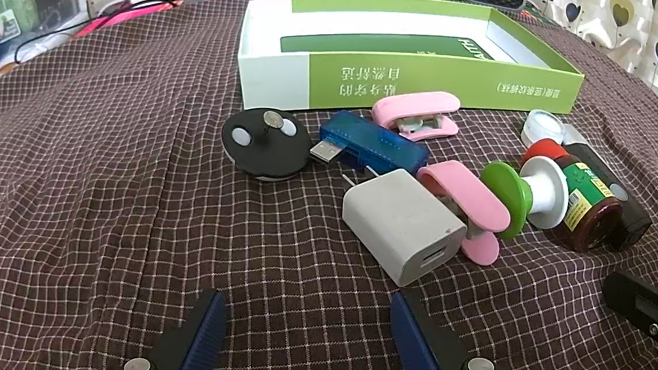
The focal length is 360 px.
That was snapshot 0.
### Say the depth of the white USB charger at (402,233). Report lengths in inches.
4.8 inches

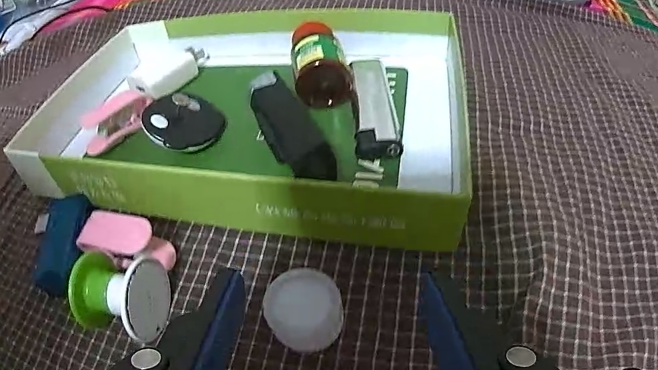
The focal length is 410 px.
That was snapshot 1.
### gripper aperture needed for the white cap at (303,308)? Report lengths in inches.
1.1 inches

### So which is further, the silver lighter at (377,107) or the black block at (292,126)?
the silver lighter

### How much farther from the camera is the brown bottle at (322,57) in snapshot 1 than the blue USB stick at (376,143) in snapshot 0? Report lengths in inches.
1.7 inches

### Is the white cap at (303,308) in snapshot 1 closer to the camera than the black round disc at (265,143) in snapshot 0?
yep

